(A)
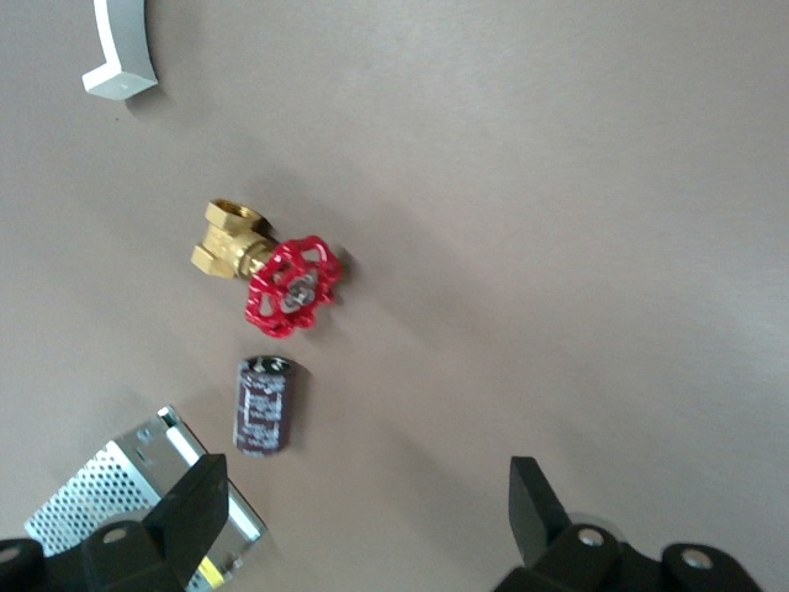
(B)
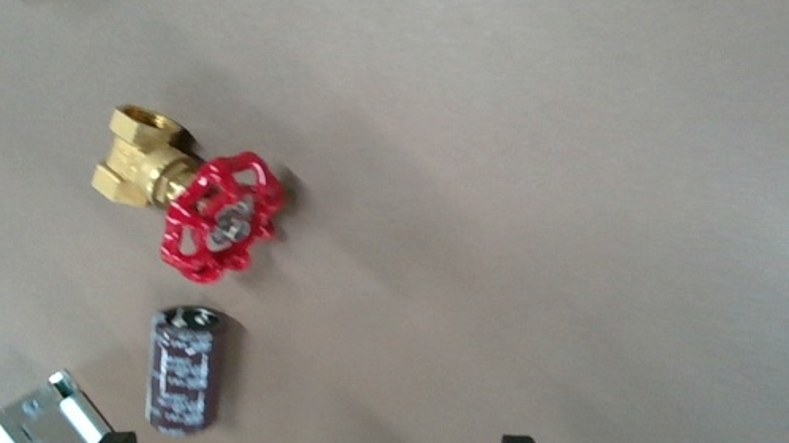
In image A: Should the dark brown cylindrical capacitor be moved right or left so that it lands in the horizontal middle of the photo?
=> Right
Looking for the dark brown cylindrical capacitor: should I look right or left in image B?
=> Left
